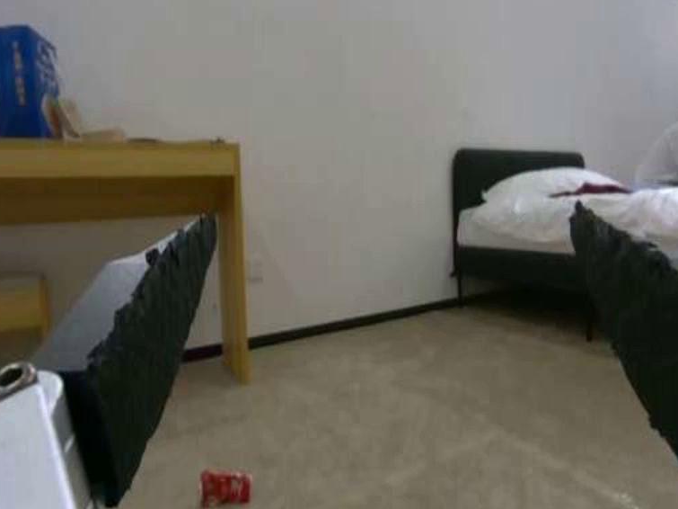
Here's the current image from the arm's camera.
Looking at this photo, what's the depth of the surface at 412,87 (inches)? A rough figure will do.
110 in, roughly.
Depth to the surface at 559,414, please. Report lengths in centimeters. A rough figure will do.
The surface at 559,414 sits about 144 cm away.
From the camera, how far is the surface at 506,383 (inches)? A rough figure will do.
Close to 67 in.
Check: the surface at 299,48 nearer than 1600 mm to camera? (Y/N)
N
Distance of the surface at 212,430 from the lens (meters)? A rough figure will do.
1.53 m.
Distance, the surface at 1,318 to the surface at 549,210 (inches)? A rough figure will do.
Somewhere around 100 in.
